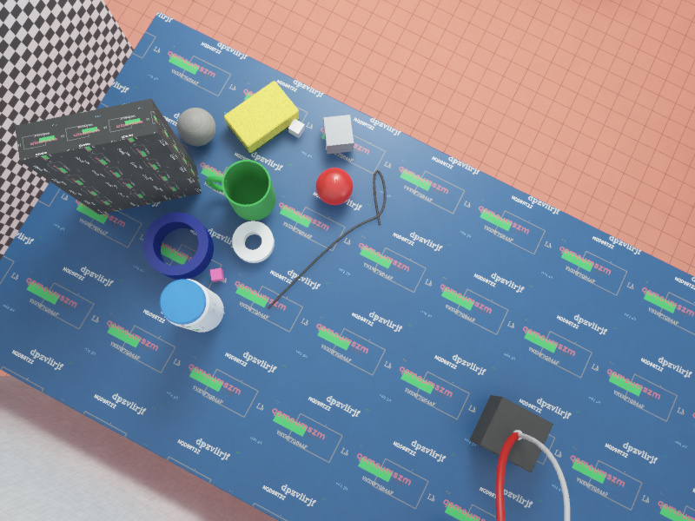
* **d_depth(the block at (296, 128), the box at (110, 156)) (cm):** 24.3
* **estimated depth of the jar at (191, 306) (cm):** 90.7
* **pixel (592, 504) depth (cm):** 101.9
